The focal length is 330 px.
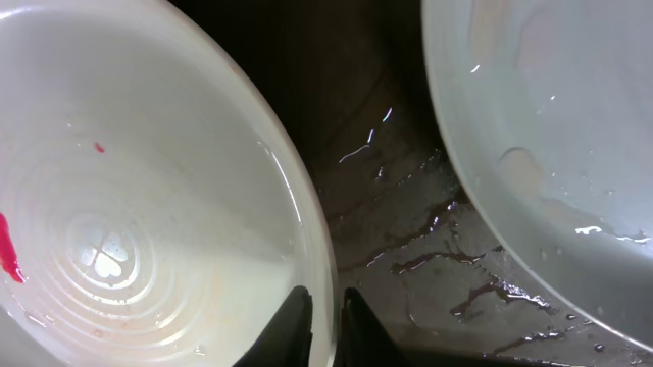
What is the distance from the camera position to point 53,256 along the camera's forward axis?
0.13 m

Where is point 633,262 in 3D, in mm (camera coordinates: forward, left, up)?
(100, -94, -24)

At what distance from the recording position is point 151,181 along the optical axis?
11.5 cm

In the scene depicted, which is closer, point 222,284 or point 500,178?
point 500,178

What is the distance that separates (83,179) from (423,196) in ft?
0.40

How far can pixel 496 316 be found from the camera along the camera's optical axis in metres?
0.12

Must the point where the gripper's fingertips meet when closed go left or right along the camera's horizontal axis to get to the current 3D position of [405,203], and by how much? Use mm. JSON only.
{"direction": "right", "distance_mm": 27}

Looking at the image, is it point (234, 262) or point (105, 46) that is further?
point (234, 262)

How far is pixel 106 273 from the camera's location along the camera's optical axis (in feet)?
0.43

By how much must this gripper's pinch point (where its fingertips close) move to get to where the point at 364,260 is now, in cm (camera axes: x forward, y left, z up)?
(2.4, -1.5, 0.7)

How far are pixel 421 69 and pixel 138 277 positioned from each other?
128mm

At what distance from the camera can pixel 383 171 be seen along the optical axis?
0.10m

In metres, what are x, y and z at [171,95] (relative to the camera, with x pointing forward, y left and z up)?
(0.102, 0.047, 0.027)

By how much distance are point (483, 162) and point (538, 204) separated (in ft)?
0.07

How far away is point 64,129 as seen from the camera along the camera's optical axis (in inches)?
4.49

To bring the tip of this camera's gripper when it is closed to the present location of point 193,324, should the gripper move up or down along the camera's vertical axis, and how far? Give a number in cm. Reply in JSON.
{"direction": "down", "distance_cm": 2.2}

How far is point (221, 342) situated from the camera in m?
0.13

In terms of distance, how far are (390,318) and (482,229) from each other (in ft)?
0.16

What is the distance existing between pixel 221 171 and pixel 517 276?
10.5cm

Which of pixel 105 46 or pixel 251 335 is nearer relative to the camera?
pixel 105 46

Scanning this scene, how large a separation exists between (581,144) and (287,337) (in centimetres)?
9.3

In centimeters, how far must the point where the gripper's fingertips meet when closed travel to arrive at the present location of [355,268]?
2.9

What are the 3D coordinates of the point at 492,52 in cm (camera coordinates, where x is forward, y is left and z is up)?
(8.5, -4.4, 3.4)

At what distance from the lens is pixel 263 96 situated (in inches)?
4.03

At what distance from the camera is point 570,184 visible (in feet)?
0.31
